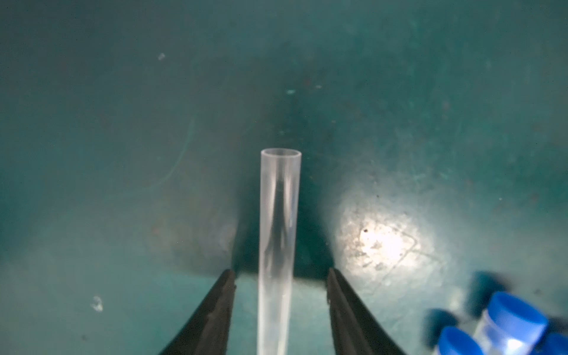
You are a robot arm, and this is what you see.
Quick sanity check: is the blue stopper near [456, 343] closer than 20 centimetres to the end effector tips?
Yes
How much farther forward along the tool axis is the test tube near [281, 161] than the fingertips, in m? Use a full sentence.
The forward offset of the test tube near [281, 161] from the gripper's fingertips along the gripper's axis is 0.008 metres.
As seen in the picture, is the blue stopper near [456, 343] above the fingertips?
No.
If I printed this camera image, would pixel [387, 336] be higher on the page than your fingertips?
No.
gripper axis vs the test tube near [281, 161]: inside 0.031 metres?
No
